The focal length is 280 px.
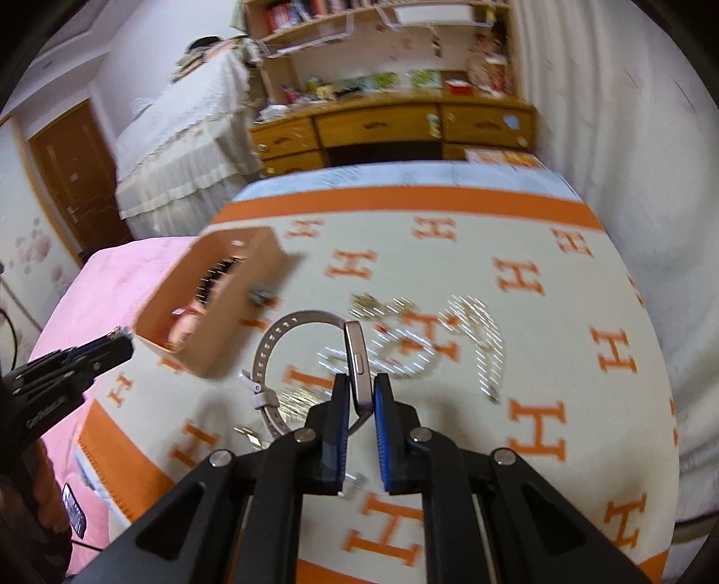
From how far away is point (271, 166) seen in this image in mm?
1119

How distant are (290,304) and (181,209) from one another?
156.8 centimetres

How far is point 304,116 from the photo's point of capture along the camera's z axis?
2.926 feet

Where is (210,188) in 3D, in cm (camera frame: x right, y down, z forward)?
(-78.3, -63.5, 117.8)

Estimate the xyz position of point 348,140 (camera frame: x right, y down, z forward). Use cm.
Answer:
(-4.7, -67.2, 94.4)

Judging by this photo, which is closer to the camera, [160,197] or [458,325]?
[458,325]

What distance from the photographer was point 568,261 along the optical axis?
0.233 meters

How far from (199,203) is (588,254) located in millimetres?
1655

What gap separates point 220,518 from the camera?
4.2 centimetres

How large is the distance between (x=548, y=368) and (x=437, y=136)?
37.41 inches

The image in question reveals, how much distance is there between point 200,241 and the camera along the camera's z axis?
1.070 ft

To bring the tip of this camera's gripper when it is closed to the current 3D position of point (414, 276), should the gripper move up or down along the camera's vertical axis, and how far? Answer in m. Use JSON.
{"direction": "up", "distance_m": 0.068}

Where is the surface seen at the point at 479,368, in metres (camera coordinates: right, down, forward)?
(0.088, 0.044, 0.188)

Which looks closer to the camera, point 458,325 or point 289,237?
point 458,325

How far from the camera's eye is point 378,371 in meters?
0.204

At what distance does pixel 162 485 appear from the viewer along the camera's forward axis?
16.0 centimetres

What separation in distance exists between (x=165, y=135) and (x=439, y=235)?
1739mm

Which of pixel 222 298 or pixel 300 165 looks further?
pixel 300 165

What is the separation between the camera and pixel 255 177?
3.982ft

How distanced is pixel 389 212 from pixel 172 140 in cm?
156.2

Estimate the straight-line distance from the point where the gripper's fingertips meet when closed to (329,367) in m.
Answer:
0.090

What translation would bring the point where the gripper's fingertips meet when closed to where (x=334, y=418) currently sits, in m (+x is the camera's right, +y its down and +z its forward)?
(-0.009, -0.002, -0.048)

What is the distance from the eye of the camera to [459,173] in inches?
15.79

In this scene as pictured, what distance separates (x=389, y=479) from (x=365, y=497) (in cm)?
11.5

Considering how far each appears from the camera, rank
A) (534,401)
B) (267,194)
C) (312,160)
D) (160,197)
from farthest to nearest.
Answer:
1. (160,197)
2. (312,160)
3. (267,194)
4. (534,401)

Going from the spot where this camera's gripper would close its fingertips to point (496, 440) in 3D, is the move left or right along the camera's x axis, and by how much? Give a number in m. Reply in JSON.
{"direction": "right", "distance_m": 0.089}

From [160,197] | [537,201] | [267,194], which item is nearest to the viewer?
[537,201]
